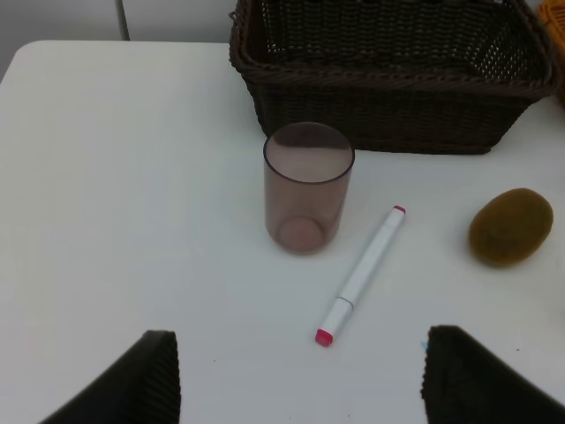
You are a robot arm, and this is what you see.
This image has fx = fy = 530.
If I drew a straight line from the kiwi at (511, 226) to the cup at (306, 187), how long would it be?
Around 18.9 centimeters, point to point.
